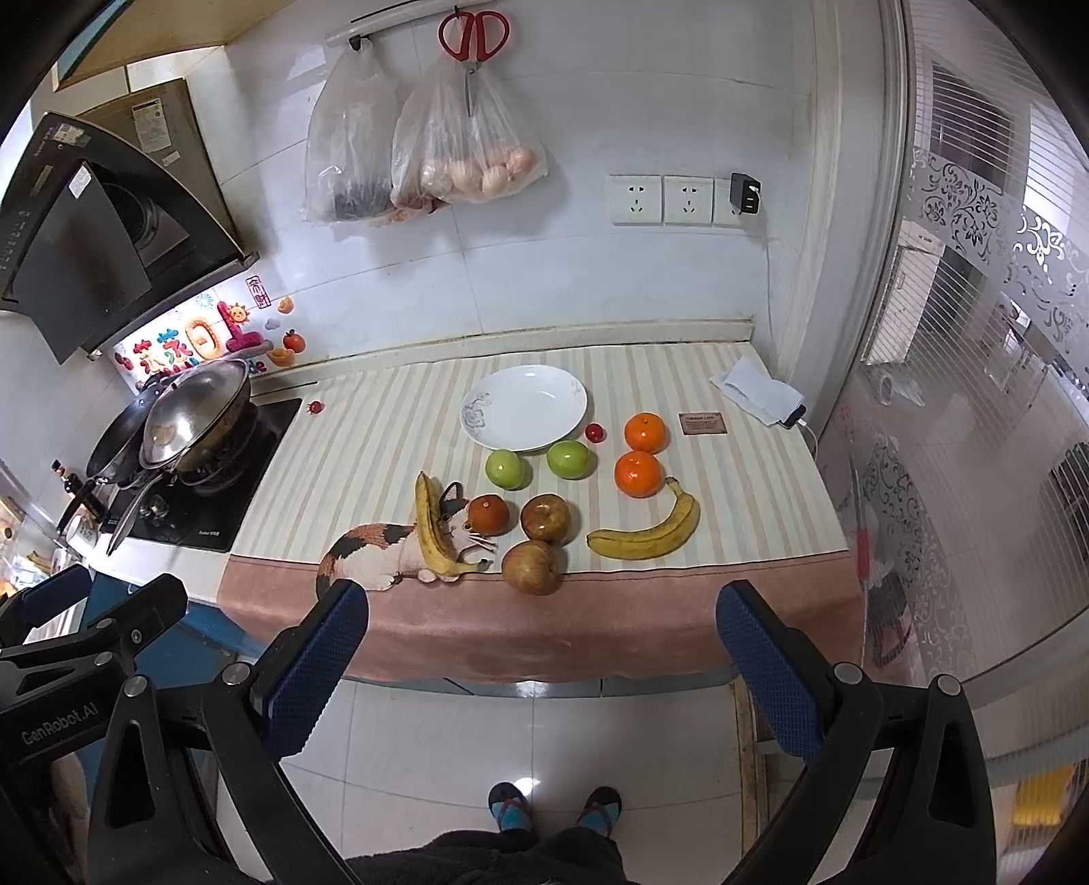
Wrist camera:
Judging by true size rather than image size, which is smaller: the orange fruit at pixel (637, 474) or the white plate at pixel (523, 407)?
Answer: The orange fruit.
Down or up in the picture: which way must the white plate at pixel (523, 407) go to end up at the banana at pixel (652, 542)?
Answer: Down.
